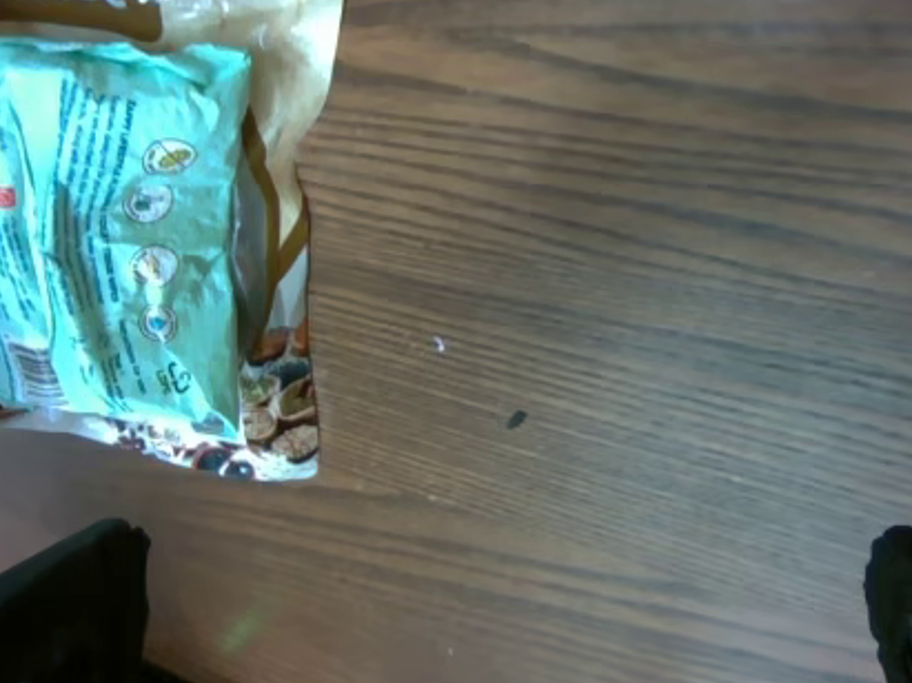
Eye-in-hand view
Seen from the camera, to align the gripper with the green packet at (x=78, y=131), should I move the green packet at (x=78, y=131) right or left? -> Right.
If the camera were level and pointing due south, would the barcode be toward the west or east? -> East.
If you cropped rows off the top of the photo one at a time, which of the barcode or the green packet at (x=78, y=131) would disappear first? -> The green packet.
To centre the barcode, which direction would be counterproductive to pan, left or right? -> Right.
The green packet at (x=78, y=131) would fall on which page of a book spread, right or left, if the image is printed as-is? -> Left.
